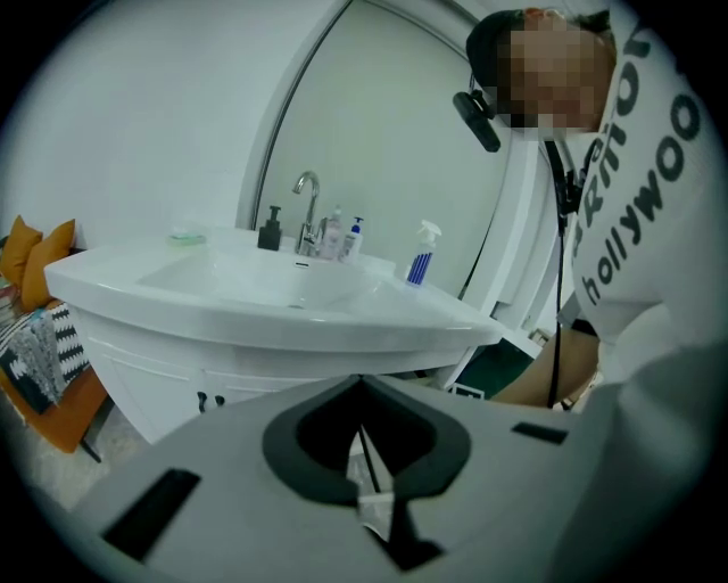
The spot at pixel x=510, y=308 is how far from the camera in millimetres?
about 1705 mm

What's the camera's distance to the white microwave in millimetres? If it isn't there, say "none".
none

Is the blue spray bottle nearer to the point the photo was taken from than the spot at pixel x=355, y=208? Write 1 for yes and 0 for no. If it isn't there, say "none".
1

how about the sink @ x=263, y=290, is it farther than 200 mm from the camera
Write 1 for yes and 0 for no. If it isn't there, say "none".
1

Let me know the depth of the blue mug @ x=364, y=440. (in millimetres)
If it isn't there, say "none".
none

